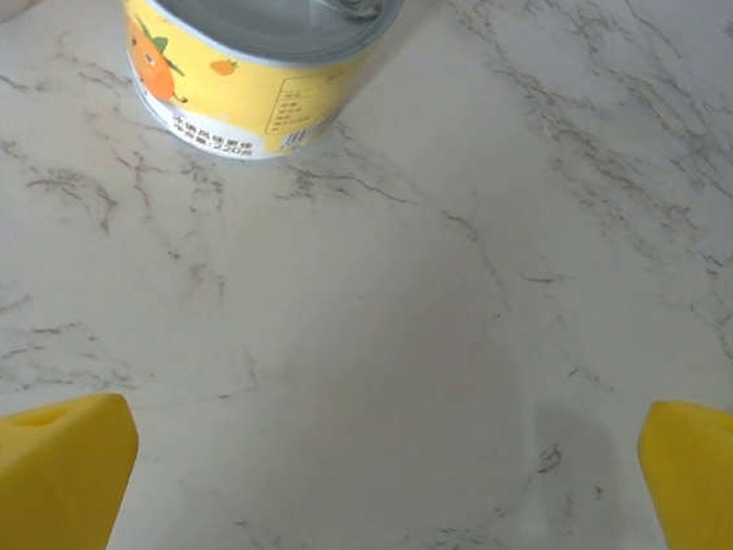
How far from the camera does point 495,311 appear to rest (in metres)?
0.20

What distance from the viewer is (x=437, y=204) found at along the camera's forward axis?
19.6 cm

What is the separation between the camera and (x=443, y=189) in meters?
0.20

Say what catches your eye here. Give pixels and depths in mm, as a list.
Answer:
- barcode (309, 135): 174 mm
- cartoon orange (156, 72): 138 mm
- smaller orange fruit (226, 66): 120 mm
- tin (249, 53): 115 mm

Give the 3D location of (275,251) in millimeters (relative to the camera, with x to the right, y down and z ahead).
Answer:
(-31, -8, 172)

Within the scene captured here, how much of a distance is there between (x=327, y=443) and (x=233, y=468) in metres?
0.03

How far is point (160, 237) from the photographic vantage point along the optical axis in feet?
0.53

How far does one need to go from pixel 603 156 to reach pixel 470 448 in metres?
0.15

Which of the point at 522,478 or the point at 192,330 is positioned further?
the point at 522,478

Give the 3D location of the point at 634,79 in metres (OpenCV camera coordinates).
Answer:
(0.136, -0.100, 0.249)

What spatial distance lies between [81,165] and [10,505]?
0.12 meters

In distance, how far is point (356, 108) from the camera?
19.2 centimetres

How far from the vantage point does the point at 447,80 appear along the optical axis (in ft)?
0.69

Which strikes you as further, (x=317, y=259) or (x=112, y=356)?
(x=317, y=259)

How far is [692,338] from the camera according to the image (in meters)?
0.23

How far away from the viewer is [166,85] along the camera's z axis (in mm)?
141

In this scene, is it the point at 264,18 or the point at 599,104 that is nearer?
the point at 264,18

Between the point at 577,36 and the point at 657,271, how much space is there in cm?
12.0
